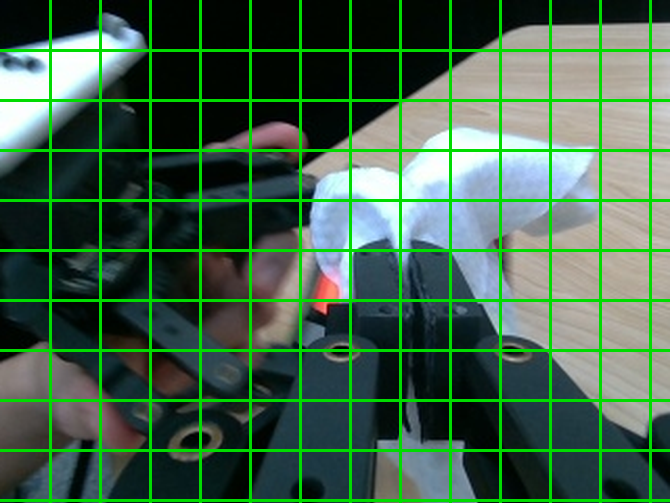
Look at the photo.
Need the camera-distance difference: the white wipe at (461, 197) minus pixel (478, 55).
-43.9 cm
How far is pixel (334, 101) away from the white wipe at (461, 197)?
97.2 cm
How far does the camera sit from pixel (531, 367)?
6.0 cm
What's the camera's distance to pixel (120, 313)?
14.0 cm
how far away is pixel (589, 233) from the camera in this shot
26.7 cm
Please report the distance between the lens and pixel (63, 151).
12.6 cm
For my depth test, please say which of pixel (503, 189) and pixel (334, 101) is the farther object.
pixel (334, 101)
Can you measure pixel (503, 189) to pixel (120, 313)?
11.4 cm
